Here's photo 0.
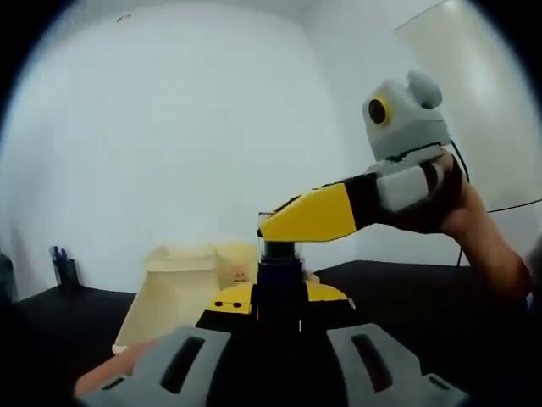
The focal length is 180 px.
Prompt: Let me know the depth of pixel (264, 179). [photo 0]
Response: 0.58 meters.

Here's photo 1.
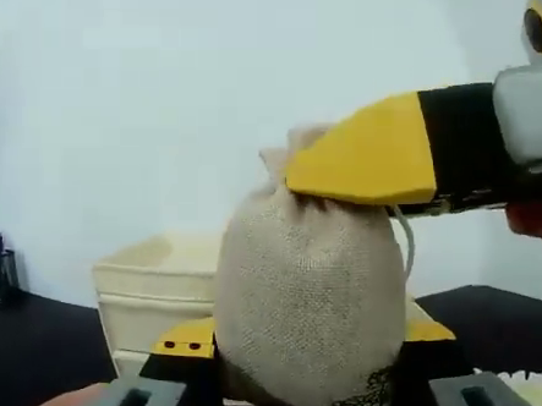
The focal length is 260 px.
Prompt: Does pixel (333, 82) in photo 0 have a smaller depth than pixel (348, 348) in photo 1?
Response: Nope.

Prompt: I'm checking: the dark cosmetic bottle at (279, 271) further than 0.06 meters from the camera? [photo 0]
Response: Yep.

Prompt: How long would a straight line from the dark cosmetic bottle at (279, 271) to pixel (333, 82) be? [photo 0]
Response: 0.91 meters.

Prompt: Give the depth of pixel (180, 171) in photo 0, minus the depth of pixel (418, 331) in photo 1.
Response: 0.40 meters.

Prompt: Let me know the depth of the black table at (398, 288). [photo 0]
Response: 0.32 meters.

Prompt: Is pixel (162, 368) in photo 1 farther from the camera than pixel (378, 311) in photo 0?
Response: Nope.

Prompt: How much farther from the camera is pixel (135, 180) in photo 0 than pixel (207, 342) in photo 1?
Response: 0.33 meters.

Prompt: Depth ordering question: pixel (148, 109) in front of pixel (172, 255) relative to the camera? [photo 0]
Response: Nope.

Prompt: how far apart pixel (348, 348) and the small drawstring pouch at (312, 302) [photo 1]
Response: 0.02 meters.

